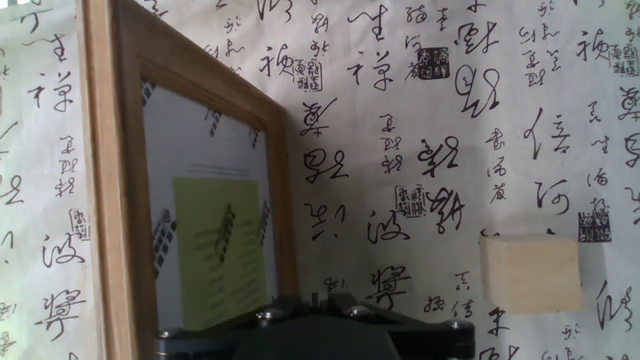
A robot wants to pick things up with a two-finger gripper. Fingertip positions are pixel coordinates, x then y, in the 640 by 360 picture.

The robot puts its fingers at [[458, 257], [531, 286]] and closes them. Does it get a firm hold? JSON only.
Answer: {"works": false, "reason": "finger_hits_object"}

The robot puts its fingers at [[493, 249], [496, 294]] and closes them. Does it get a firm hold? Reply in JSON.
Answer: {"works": false, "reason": "too_narrow"}

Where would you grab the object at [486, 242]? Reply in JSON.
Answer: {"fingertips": [[528, 317], [531, 223]]}

